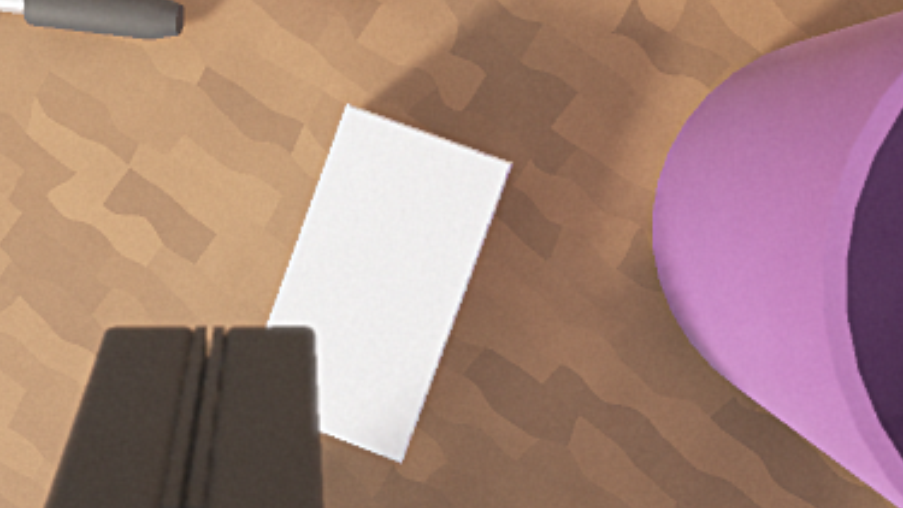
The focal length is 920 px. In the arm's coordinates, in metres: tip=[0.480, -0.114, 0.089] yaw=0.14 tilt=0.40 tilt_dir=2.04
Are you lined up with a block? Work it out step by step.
Block: at (386, 270)
Where the gripper would land: (303, 268)
Gap right in the image ≈ 0.017 m
Gap up in the image ≈ 0.000 m
Image right, in the arm's axes = (cos(yaw), sin(yaw)) = (cos(0.14), sin(0.14)) = (0.990, 0.140)
Image up, in the arm's axes = (-sin(yaw), cos(yaw)) = (-0.140, 0.990)
Move = gap right × image right + gap up × image up = 0.017 × (0.990, 0.140) + 0.000 × (-0.140, 0.990) = (0.017, 0.002) m
New position = tip + move = (0.480, -0.114) + (0.017, 0.002) = (0.497, -0.112) m
Distance to move = √(0.017² + 0.002²) = 0.017 m
Lined up (within 0.02 m)? 0.017 < 0.02, so yes
